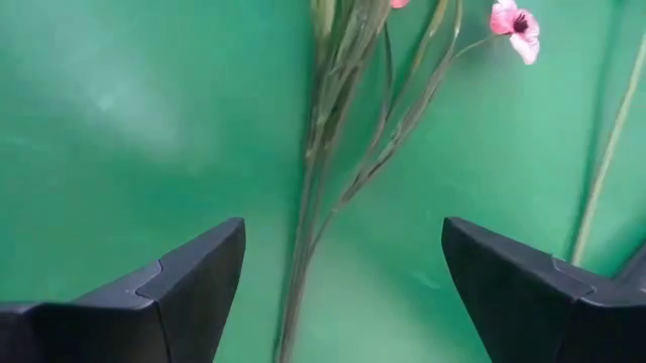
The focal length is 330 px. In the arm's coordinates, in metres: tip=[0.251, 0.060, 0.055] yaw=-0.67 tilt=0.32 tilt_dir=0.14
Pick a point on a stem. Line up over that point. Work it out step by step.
Stem: pixel (622, 115)
Where the gripper would land: (313, 196)
Offset right in the picture ≈ 0.221 m
Offset up in the picture ≈ 0.048 m
Picture right, in the arm's axes = (cos(yaw), sin(yaw)) = (cos(-0.67), sin(-0.67)) = (0.784, -0.621)
Picture up, in the arm's axes = (-sin(yaw), cos(yaw)) = (0.621, 0.784)
Move = offset right × picture right + offset up × picture up = 0.221 × (0.784, -0.621) + 0.048 × (0.621, 0.784) = (0.203, -0.100) m
Target = tip + move = (0.251, 0.060) + (0.203, -0.100) = (0.454, -0.040) m
Length of the move = √(0.203² + (-0.100)²) = 0.226 m
Lined up before the move (within 0.02 m)? 0.226 ≥ 0.02, so no
